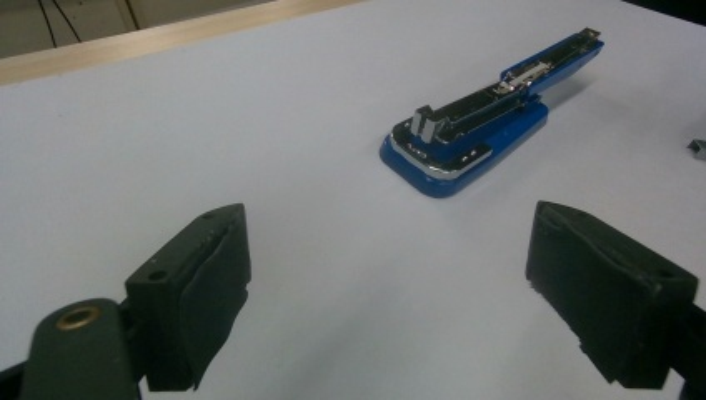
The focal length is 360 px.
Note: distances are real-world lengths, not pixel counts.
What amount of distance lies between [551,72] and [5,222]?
34.6 centimetres

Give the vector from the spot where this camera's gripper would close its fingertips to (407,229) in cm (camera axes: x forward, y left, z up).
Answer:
(8.4, -2.0, -0.8)

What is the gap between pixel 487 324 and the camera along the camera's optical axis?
0.538 ft

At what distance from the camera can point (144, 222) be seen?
0.619 feet

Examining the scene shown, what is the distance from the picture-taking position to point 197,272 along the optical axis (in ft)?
0.232

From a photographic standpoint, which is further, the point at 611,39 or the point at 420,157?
the point at 611,39

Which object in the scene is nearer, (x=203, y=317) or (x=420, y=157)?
(x=203, y=317)

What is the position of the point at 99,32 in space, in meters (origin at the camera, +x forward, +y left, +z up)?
(1.155, 0.819, 0.541)

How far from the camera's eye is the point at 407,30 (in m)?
0.366

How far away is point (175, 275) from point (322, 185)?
151 mm

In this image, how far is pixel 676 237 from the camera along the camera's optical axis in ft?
0.675

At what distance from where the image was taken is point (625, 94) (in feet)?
1.015

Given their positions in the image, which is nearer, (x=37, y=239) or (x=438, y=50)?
(x=37, y=239)

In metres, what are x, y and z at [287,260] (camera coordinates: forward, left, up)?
(0.179, 0.033, -0.030)

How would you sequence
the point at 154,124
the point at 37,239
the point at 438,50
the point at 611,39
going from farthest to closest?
the point at 611,39, the point at 438,50, the point at 154,124, the point at 37,239

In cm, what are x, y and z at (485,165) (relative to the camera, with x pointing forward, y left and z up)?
(22.4, -8.2, 2.1)

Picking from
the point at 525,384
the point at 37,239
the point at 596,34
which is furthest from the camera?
the point at 596,34

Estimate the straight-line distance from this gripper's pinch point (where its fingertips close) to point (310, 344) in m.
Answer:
0.072

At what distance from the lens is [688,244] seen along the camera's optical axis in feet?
0.667

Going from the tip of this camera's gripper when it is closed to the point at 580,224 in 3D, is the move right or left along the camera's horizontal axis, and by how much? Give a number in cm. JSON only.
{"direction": "right", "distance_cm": 4.2}

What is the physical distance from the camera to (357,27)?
0.362 m

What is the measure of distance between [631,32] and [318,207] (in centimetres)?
42.9

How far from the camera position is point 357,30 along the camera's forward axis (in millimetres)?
358

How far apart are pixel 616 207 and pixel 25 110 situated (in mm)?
389

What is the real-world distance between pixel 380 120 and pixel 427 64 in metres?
0.099

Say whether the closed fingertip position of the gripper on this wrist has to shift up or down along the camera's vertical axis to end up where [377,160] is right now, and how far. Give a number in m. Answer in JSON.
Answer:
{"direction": "up", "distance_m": 0.033}

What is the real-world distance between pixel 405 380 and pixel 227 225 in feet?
0.341
